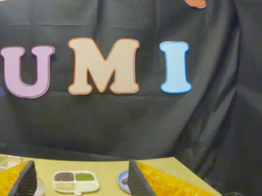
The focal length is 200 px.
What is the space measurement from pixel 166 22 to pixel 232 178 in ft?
3.395

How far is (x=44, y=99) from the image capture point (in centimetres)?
89.0

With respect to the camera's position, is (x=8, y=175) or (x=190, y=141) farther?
(x=190, y=141)

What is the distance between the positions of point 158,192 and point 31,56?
0.970 m

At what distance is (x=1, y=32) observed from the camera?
0.835 metres

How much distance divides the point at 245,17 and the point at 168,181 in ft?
3.936

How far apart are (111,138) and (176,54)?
22.70 inches

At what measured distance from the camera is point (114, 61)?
929 millimetres

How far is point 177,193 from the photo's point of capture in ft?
0.331

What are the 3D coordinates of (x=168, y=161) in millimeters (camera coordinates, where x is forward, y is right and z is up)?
(818, 173, -317)

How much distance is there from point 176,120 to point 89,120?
0.427 metres

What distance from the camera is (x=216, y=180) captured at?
3.271 feet

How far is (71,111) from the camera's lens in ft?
2.987

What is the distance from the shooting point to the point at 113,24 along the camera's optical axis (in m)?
0.926

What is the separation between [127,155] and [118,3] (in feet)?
2.979

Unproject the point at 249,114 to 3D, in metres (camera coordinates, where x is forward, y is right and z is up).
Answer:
(0.898, 0.633, -0.104)

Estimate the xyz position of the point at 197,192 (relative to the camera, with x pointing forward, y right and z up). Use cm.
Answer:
(10.0, 4.3, -6.3)

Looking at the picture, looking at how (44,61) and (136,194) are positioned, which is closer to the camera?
(136,194)

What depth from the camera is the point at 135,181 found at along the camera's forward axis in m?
0.126

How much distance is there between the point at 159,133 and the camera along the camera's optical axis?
3.165 ft

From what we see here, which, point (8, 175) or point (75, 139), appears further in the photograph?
point (75, 139)
